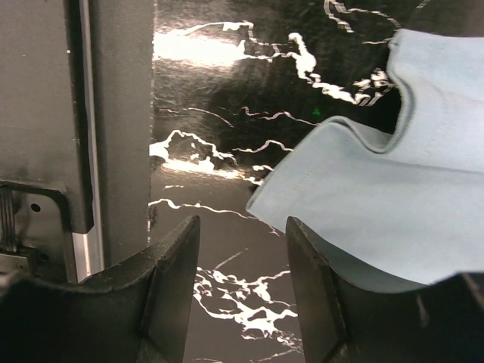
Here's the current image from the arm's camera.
Question: Determine if the end effector, advanced 0.75 in along its pointing direction, would still be short of the cloth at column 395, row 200. Reply YES or NO.
Answer: YES

Question: From the wrist camera, does the cloth show up left or right of the gripper?
Answer: right

